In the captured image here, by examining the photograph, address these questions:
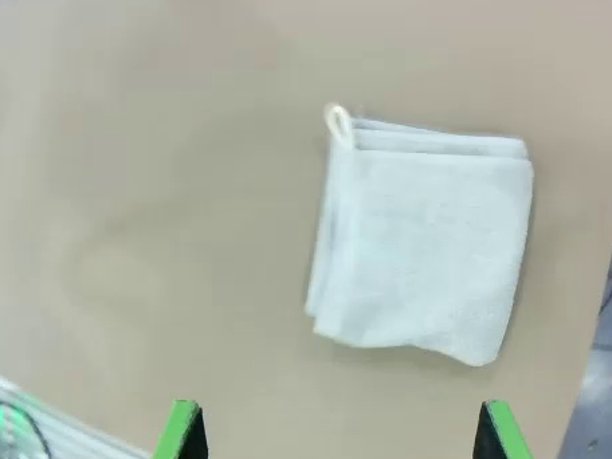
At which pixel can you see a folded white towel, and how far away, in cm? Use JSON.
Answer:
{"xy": [422, 254], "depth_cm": 38.4}

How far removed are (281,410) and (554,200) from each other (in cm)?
32.1

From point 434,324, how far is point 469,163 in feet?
0.438

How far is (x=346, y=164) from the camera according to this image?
41.1 centimetres

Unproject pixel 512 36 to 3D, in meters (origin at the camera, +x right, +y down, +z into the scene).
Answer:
(0.179, -0.176, 0.384)

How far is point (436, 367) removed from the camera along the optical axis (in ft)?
1.333

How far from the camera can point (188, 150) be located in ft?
1.587

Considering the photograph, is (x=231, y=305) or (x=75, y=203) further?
(x=75, y=203)

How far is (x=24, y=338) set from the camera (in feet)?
1.874

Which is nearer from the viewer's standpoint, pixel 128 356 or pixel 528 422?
pixel 528 422

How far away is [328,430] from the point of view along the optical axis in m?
0.437

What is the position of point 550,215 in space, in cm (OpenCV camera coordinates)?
(20.6, -1.5, 37.7)

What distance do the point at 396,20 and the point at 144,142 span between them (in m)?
0.286

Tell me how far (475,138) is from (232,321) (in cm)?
28.2

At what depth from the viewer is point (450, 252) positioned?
0.377m

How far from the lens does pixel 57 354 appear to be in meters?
0.549

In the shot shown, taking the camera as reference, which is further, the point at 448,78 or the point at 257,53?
the point at 257,53

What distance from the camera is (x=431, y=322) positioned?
0.369 m
